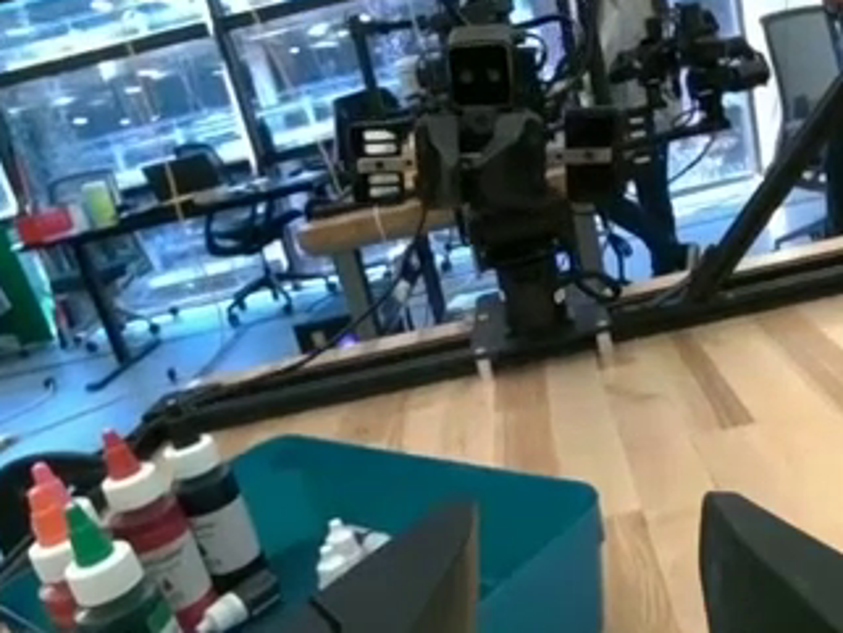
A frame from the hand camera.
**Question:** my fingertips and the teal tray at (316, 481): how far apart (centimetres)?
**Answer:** 43.6 cm.

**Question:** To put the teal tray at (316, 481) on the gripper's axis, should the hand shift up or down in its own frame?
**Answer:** Down.

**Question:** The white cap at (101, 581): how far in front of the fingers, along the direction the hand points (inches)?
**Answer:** 7.8 in.

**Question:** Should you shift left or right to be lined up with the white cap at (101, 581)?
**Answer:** Left.

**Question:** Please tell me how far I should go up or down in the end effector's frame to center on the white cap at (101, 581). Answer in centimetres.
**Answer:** Down: 13.6 cm.

